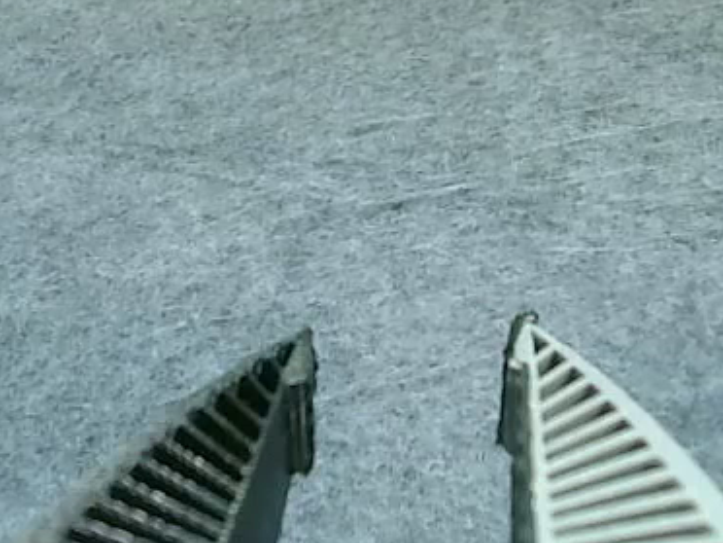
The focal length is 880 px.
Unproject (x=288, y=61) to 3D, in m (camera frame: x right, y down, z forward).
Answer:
(-0.022, -0.064, 0.262)

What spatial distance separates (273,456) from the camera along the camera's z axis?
11.2 cm

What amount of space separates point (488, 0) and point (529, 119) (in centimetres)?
4.8

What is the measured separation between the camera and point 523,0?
0.859 ft

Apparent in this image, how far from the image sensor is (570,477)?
0.099 m

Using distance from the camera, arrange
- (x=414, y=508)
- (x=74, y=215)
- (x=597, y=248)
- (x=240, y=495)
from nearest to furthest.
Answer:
(x=240, y=495) → (x=414, y=508) → (x=597, y=248) → (x=74, y=215)

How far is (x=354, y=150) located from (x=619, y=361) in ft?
0.297

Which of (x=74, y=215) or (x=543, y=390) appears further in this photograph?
(x=74, y=215)

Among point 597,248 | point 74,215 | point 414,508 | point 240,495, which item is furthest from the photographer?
point 74,215

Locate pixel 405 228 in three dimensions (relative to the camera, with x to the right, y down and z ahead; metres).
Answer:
(0.011, -0.011, 0.229)

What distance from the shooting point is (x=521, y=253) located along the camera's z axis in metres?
0.221

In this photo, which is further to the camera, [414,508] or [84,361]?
[84,361]

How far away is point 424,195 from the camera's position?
23.3 centimetres

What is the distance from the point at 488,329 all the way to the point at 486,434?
26 millimetres

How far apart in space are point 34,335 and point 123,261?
29 mm

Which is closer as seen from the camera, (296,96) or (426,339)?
(426,339)

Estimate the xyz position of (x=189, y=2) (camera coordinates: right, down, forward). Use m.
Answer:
(-0.056, -0.087, 0.280)

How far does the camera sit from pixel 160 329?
0.224 metres

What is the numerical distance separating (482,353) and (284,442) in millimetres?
100

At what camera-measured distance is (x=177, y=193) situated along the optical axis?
0.801 ft

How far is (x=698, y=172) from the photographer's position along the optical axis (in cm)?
22.6

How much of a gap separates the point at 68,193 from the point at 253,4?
84 millimetres

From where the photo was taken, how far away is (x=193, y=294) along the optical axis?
22.8 centimetres
